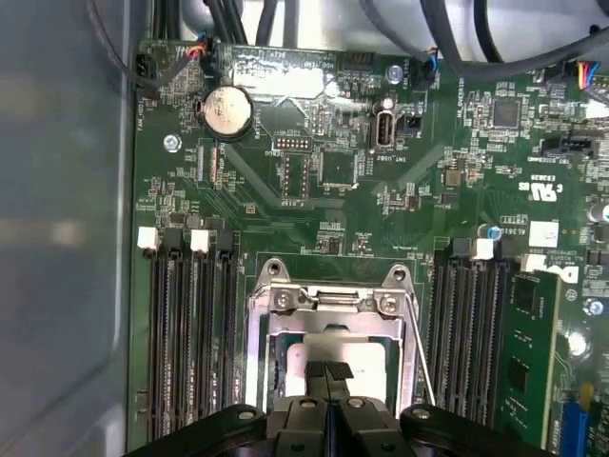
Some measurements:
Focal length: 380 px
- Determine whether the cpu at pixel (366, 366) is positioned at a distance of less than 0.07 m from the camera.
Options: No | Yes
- No
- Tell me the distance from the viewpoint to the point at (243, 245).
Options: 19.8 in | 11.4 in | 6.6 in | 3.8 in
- 6.6 in
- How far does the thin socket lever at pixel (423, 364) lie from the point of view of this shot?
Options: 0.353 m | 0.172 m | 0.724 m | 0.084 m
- 0.172 m
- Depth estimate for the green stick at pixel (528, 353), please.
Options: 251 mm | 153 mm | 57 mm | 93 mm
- 153 mm
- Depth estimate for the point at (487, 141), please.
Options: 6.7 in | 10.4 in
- 6.7 in
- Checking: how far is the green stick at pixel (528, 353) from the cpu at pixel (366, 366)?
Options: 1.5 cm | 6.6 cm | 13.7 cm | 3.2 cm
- 6.6 cm
